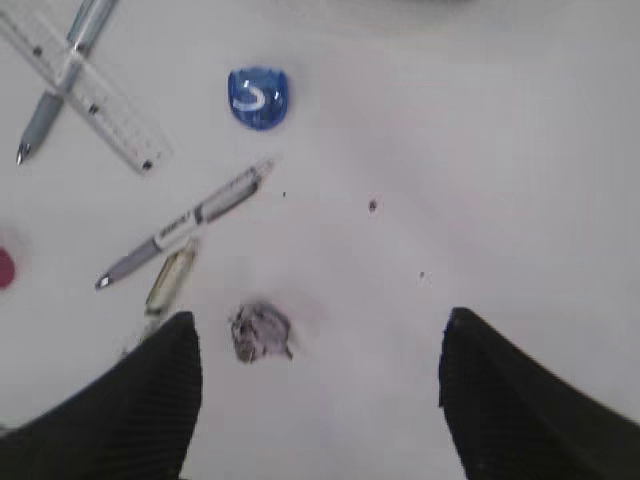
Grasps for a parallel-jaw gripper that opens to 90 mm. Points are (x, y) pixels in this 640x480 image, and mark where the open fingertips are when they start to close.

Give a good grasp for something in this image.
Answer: [[218, 101], [306, 99]]

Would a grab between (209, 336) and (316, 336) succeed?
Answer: Yes

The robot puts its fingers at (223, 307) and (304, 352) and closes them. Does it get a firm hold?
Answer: Yes

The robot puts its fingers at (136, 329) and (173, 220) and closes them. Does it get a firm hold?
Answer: No

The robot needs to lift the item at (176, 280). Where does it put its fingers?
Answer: [[118, 222], [207, 303]]

